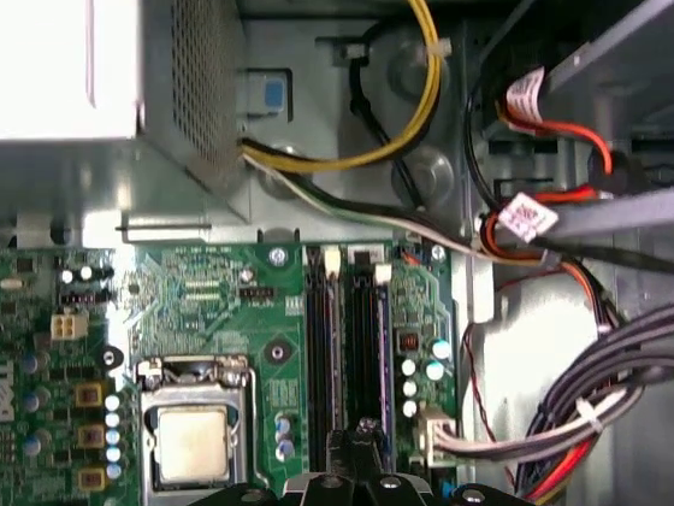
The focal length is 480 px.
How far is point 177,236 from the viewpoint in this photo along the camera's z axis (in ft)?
0.708

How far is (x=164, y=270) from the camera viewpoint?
0.212 meters

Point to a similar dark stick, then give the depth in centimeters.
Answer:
(324, 342), 21.1 centimeters

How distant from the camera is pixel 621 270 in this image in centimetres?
18.3

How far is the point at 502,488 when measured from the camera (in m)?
0.227

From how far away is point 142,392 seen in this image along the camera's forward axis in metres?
0.204

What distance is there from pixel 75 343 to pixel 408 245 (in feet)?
0.513

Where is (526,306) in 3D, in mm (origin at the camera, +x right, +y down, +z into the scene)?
(94, 27, 240)

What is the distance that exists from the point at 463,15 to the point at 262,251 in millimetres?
147

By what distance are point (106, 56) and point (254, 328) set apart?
0.155 m

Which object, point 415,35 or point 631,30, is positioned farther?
point 415,35

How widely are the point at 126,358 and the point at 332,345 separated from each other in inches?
3.63

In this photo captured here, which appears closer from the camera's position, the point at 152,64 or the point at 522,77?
the point at 152,64

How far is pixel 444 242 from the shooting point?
0.211 meters

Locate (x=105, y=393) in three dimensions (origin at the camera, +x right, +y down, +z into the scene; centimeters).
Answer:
(-10.2, 6.2, 20.4)

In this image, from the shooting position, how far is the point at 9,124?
0.238 feet

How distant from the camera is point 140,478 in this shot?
20.5 cm

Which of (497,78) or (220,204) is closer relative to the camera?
(220,204)

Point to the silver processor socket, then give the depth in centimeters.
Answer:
(193, 439), 20.4 centimeters
